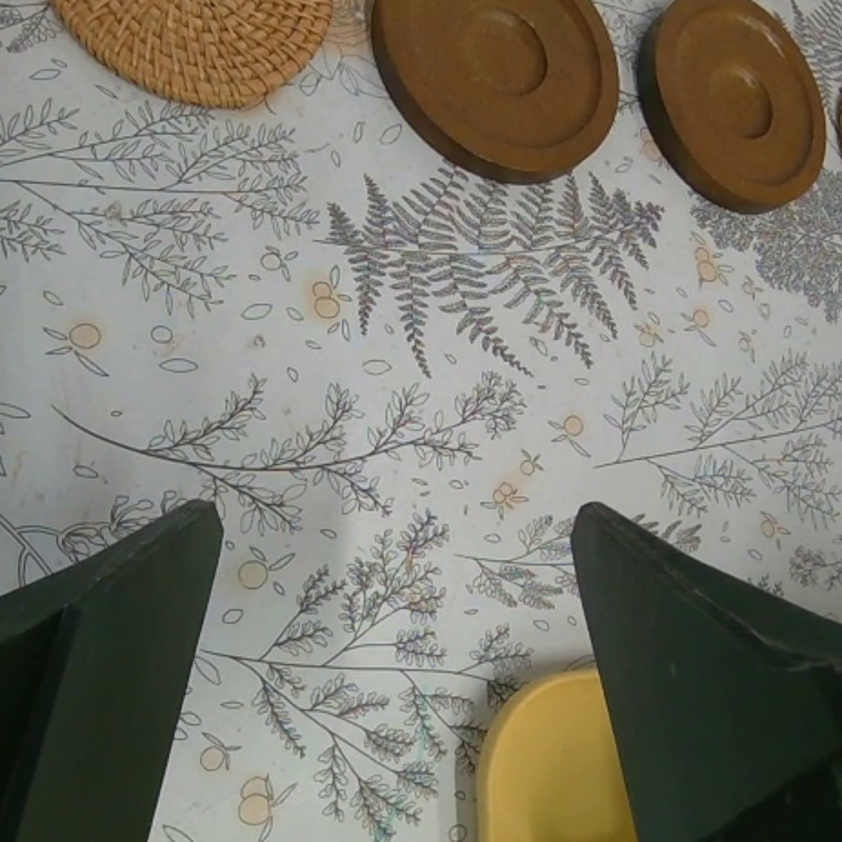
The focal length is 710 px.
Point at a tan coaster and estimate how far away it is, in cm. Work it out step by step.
Location: (215, 46)
Edges: (86, 45), (319, 45)
Size in the image = 319 − 86 = 233 px
Real size ≈ 7.8 cm
Distance from the camera = focal length × real size / size in the image = 710 × 7.8 / 233 = 23.8 cm
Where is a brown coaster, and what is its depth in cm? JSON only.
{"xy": [499, 70], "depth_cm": 28.5}
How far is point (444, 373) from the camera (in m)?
0.26
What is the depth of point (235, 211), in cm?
23.9
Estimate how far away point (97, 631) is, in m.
0.09
